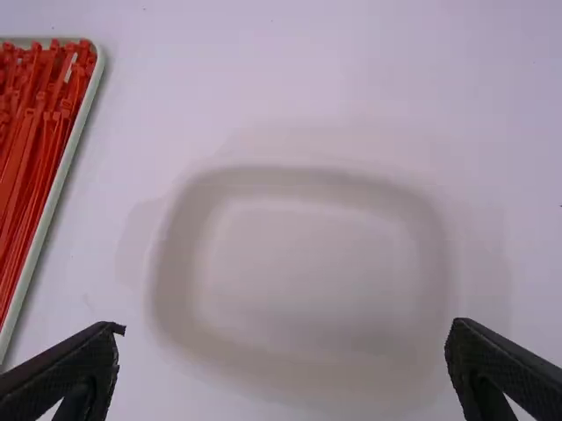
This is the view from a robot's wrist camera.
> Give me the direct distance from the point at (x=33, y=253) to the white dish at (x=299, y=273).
About 21.9 centimetres.
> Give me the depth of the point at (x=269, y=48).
About 30.6 centimetres.
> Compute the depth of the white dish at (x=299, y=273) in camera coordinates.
About 24.4 centimetres.
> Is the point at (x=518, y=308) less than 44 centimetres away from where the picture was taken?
Yes.
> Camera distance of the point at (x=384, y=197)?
About 23.4 centimetres.
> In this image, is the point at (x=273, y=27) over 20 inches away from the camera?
No.
